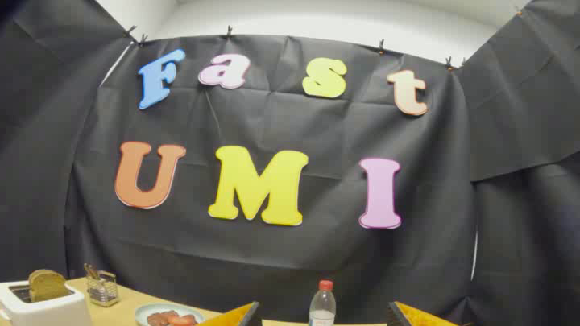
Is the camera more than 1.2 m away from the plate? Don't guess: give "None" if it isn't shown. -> no
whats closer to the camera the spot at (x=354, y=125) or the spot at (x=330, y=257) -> the spot at (x=330, y=257)
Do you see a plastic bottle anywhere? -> yes
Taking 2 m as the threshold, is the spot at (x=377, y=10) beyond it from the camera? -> no
